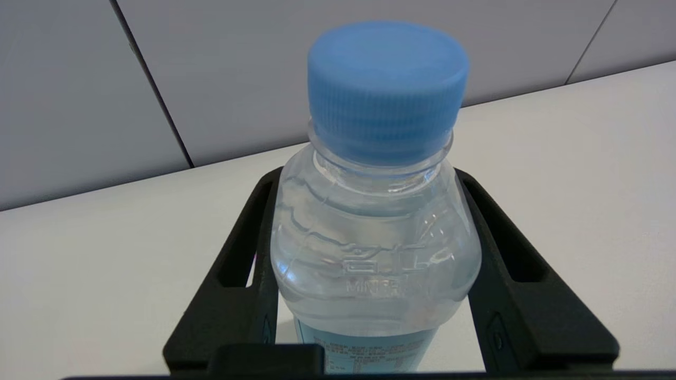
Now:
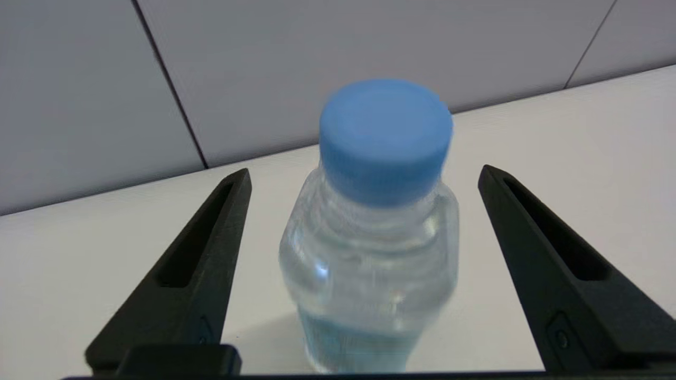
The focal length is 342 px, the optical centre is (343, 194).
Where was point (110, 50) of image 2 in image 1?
[82, 40]
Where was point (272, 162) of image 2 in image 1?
[261, 160]
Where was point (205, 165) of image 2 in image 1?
[190, 164]
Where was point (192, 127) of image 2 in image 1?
[175, 124]
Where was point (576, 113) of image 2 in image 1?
[577, 110]
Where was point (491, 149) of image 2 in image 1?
[491, 147]
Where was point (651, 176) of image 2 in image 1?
[655, 175]
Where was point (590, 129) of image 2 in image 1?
[592, 126]
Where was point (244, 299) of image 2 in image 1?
hidden
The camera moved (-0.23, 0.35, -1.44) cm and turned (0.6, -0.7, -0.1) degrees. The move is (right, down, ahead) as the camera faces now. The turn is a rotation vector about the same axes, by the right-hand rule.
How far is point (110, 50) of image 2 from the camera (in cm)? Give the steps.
Match in image 1: (82, 40)
Lens distortion: small
Corrected for the turn = (82, 40) rotated by (-0.6, 0.7, 0.1) degrees = (90, 45)
Disparity in x = 90 - 110 = -20 px
Pixels from centre = 90 - 343 = -253 px
Depth = (focal length * move right - pixels from centre * move ahead) / disparity = (342 * (-0.23) - (-253) * (-1.44)) / (-20) = (-78.66 - 364.32) / (-20) = -442.98 / (-20) = 22.1 cm
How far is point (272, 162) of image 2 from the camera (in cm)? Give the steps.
Match in image 1: (261, 160)
Lens distortion: small
Corrected for the turn = (261, 160) rotated by (-0.6, 0.7, 0.1) degrees = (266, 164)
Disparity in x = 266 - 272 = -6 px, too small to triangulate
Depth by eye ~ 32.1 cm
